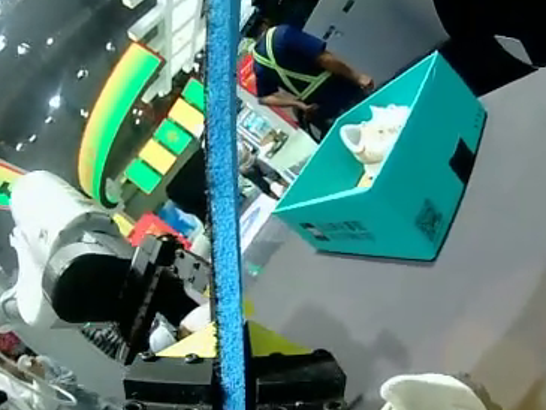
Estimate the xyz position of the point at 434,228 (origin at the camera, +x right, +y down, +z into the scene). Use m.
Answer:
(0.210, 0.029, 0.372)

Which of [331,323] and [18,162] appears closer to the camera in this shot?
[331,323]

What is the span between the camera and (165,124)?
6775 mm

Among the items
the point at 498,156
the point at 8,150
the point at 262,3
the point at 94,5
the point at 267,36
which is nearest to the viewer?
the point at 498,156

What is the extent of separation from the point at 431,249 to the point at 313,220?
23.0 cm

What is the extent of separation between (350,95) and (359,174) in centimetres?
119.7

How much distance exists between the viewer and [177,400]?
70 mm

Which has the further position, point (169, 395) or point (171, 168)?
point (171, 168)

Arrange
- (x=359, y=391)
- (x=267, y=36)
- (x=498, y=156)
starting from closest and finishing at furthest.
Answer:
(x=359, y=391), (x=498, y=156), (x=267, y=36)

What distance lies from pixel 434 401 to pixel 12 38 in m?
6.41

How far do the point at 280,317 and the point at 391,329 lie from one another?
316 millimetres

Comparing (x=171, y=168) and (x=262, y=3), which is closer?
(x=262, y=3)

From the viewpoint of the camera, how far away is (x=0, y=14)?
2978 millimetres

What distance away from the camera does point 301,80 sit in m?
1.70

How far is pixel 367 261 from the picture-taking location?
512mm

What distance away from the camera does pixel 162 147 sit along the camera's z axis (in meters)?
6.76

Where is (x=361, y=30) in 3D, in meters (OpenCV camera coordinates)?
(0.660, -1.230, 1.958)

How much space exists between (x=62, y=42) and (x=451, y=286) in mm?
6819

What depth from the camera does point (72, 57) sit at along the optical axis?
504.5cm

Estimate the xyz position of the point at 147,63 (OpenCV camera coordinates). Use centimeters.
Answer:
(-277.4, -324.9, 629.0)

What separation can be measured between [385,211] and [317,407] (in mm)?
319

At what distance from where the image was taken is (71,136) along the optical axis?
20.775 feet

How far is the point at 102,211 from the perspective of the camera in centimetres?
31.3
